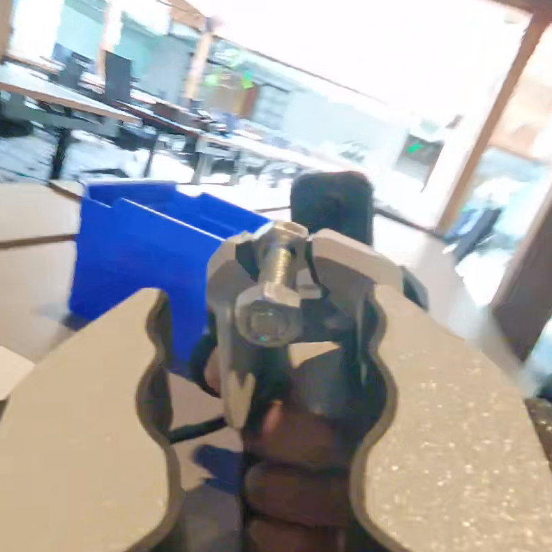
which of the spot at pixel (355, 181) and the spot at pixel (176, 273) does the camera see from farther away
a. the spot at pixel (176, 273) b. the spot at pixel (355, 181)
=> a
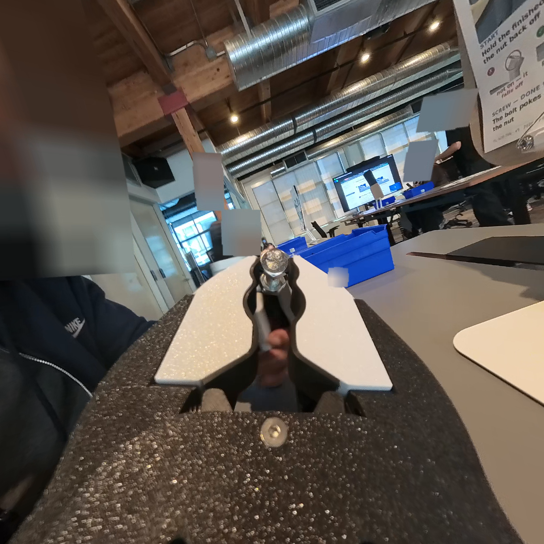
which of the spot at pixel (268, 282) and the spot at pixel (457, 246) does the camera see from farther away
a. the spot at pixel (457, 246) b. the spot at pixel (268, 282)
=> a
